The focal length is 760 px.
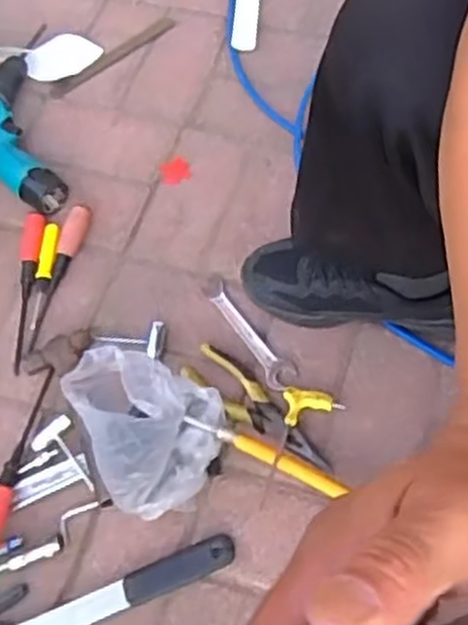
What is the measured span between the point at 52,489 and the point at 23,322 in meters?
0.20

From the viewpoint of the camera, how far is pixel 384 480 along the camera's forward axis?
272 mm

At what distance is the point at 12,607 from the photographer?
792 mm

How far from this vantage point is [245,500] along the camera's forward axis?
2.626 feet

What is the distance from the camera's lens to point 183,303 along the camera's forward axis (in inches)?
35.44

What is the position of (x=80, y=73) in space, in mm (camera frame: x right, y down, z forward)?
(-215, -336, 1057)

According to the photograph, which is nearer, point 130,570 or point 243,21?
point 130,570

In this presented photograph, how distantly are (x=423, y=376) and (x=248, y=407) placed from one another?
193 millimetres

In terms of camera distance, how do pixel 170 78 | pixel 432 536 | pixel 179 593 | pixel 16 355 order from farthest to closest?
pixel 170 78
pixel 16 355
pixel 179 593
pixel 432 536

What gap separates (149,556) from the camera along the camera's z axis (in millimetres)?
802

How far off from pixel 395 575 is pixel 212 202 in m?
0.77

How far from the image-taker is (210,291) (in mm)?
904

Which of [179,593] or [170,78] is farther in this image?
[170,78]

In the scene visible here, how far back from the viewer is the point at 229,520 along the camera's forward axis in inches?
31.25

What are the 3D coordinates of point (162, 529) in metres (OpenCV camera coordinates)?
(-0.068, 0.211, 0.805)

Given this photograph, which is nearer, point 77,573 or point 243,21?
point 77,573

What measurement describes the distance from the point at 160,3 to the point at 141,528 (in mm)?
729

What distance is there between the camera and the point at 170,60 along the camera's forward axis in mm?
1052

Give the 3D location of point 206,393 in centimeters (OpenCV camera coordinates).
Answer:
(-2.7, 8.2, 82.8)

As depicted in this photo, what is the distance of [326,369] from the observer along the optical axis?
2.798 ft

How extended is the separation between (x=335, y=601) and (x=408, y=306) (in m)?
0.57

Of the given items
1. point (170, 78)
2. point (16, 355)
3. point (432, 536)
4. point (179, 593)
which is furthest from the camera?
point (170, 78)

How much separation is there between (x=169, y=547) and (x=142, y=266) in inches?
12.53
